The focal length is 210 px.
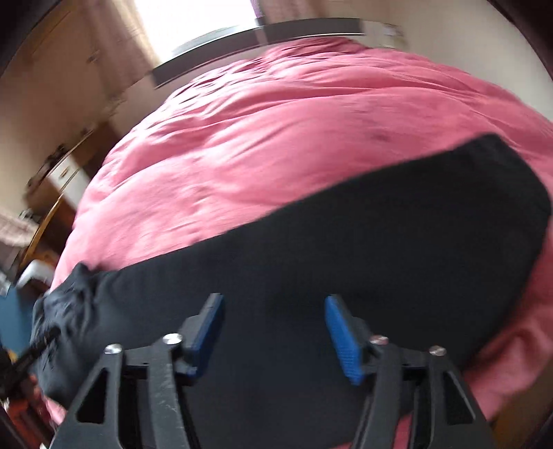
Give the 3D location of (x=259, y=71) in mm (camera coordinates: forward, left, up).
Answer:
(759, 72, 794)

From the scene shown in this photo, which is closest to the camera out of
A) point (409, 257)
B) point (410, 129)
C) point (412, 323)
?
point (412, 323)

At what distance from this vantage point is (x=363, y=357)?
0.071 m

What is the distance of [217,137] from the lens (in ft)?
1.078

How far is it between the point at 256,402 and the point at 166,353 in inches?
3.25

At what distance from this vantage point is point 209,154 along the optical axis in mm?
312

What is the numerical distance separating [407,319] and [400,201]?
9.8cm

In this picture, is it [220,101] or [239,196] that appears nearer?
[239,196]

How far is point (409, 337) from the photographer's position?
0.107 metres

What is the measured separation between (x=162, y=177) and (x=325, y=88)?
344mm

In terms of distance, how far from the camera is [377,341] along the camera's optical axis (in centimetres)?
7.5

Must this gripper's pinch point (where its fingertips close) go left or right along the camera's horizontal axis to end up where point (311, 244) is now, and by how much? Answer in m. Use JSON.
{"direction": "right", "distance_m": 0.028}

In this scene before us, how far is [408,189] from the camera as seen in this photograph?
6.27 inches

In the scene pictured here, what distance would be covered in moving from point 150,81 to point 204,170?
1731 millimetres

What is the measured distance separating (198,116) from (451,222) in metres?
0.473

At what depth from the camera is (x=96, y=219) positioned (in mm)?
304

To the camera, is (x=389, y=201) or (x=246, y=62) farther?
(x=246, y=62)

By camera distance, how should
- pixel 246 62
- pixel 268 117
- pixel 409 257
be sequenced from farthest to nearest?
1. pixel 246 62
2. pixel 268 117
3. pixel 409 257

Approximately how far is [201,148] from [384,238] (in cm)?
33.1

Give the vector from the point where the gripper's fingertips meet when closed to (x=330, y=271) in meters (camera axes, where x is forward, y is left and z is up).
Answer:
(0.018, -0.039, 0.014)

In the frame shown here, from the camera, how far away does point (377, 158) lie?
0.633 feet

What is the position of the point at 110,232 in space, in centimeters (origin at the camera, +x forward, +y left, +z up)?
(27.3, 26.8, 1.4)

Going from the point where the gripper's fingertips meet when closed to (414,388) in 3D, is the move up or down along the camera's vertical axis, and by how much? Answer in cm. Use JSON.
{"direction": "down", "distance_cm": 2.7}

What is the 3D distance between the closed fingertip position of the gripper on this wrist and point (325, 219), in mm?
78

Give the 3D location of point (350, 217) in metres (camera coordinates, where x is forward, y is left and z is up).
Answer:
(0.164, -0.061, 0.019)

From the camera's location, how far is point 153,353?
0.209 ft

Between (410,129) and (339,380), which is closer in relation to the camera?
(339,380)
